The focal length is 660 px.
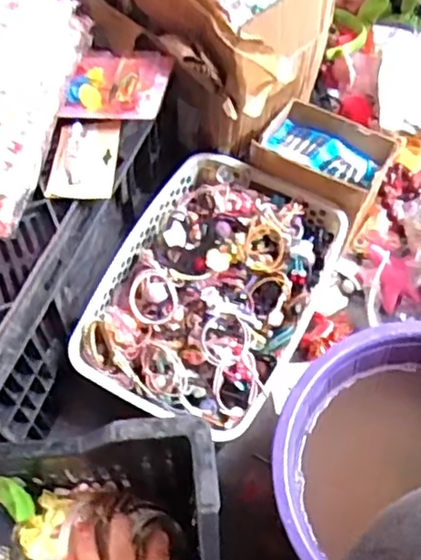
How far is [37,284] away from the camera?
22.56 inches

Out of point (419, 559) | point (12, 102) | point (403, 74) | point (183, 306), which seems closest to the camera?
point (419, 559)

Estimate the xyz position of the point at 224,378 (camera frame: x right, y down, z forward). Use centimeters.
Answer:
(1.3, 9.6, 62.4)

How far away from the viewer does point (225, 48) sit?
63.5 centimetres

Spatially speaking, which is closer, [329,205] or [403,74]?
[329,205]

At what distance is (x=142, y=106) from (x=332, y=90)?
0.35m

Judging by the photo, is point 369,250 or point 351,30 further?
point 351,30

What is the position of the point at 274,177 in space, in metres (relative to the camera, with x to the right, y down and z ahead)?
(0.070, -0.110, 0.734)

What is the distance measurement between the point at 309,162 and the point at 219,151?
0.324 ft

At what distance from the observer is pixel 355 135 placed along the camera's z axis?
0.76 meters

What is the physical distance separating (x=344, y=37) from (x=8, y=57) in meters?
0.54

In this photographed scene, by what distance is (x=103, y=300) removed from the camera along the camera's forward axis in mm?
681

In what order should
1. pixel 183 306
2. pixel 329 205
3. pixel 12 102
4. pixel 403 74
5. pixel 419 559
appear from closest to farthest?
pixel 419 559 → pixel 12 102 → pixel 183 306 → pixel 329 205 → pixel 403 74

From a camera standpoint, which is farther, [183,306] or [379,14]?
[379,14]

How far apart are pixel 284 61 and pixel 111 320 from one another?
1.012 feet

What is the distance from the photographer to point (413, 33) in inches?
36.33

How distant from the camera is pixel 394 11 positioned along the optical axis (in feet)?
3.16

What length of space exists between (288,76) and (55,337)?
1.167 feet

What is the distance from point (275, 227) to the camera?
69.9 centimetres

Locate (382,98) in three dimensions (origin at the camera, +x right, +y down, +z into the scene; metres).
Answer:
(0.217, -0.227, 0.861)

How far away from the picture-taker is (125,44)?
0.72m

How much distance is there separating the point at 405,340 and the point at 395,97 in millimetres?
364

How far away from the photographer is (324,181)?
27.84 inches
